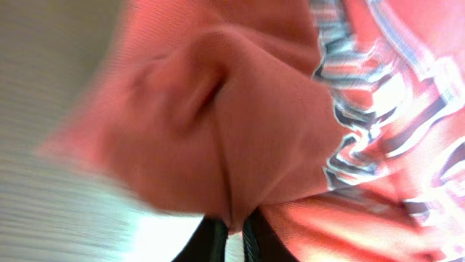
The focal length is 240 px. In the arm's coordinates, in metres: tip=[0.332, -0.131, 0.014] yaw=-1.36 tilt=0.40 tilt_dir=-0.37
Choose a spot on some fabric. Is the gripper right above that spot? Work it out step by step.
Fabric: at (277, 106)
Going straight down, the gripper lands at: (221, 191)
Error right in the picture ≈ 0.024 m
Error up in the picture ≈ 0.043 m
Picture right, in the arm's axes = (cos(yaw), sin(yaw)) = (cos(-1.36), sin(-1.36)) = (0.209, -0.978)
Picture up, in the arm's axes = (-sin(yaw), cos(yaw)) = (0.978, 0.209)
Move = error right × picture right + error up × picture up = 0.024 × (0.209, -0.978) + 0.043 × (0.978, 0.209) = (0.047, -0.014) m
New position = tip + move = (0.332, -0.131) + (0.047, -0.014) = (0.379, -0.145) m
Length of the move = √(0.047² + (-0.014)²) = 0.049 m
Lined up (within 0.02 m)? 0.049 ≥ 0.02, so no
